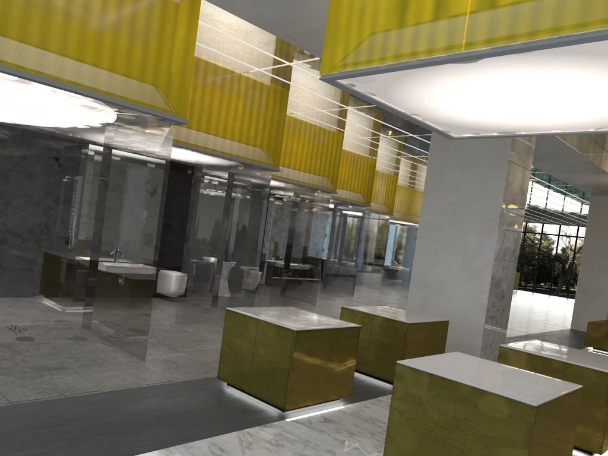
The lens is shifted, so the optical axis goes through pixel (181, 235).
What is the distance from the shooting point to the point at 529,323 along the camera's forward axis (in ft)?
66.6

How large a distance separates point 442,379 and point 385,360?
374 cm

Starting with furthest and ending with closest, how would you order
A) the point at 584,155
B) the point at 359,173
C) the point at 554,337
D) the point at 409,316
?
the point at 359,173 → the point at 554,337 → the point at 584,155 → the point at 409,316

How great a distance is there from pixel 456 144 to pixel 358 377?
5.67 metres

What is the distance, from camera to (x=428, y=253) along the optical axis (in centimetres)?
1123

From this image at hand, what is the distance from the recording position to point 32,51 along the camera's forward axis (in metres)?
6.37

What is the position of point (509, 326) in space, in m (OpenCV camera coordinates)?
(11.92, 3.31, 18.38)

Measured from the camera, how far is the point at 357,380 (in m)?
8.67

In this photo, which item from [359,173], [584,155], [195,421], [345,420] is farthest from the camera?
[359,173]

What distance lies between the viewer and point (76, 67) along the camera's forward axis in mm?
6766

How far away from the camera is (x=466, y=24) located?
14.9 feet

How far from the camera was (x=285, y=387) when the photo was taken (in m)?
6.50

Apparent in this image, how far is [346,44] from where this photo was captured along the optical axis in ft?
18.0

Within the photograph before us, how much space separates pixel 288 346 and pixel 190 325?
16.8ft

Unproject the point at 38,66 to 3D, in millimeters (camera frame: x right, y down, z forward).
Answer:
(-1796, -2154, 6439)

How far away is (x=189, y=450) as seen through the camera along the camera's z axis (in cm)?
522

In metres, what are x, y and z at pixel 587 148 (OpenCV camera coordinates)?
(10.84, -2.33, 13.50)

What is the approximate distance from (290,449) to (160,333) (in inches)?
196

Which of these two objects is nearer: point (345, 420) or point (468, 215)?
point (345, 420)

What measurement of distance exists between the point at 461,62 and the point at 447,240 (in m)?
7.16

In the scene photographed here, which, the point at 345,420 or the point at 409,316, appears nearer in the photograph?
the point at 345,420

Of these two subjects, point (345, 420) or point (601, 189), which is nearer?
point (345, 420)

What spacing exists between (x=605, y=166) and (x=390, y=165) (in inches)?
328
